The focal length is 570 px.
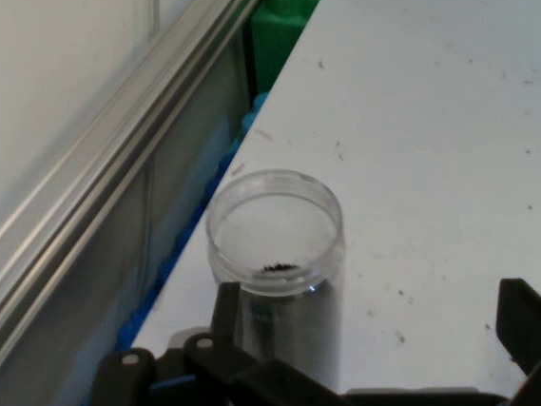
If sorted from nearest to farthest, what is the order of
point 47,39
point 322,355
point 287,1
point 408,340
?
point 322,355, point 408,340, point 47,39, point 287,1

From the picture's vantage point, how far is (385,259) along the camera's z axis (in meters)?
0.46

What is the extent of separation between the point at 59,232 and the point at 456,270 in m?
0.34

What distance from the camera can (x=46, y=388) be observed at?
0.70 meters

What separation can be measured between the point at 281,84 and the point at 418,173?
7.39 inches

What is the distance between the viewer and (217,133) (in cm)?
104.3

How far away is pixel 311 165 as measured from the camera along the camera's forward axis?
0.53m

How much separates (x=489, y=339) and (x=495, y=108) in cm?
25.6

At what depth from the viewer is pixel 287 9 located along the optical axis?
86.2cm

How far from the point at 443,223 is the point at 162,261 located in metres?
0.56

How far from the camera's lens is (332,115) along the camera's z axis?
1.895 ft

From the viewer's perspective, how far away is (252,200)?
269 millimetres

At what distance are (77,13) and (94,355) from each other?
0.46m

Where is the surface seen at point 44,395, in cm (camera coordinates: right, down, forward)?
(-27.5, 23.4, 70.2)

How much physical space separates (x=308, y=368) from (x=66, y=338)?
1.701 feet

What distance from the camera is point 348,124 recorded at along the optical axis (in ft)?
1.86

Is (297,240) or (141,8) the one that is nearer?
(297,240)

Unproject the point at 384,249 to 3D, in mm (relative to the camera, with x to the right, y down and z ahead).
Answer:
(91, 37, 462)

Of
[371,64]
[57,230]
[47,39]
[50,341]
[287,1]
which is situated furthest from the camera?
[287,1]

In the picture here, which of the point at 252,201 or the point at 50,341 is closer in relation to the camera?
the point at 252,201

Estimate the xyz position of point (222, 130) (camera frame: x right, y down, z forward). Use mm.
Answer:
(-90, -134, 1060)

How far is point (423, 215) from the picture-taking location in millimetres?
483

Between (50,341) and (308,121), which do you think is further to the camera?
(50,341)
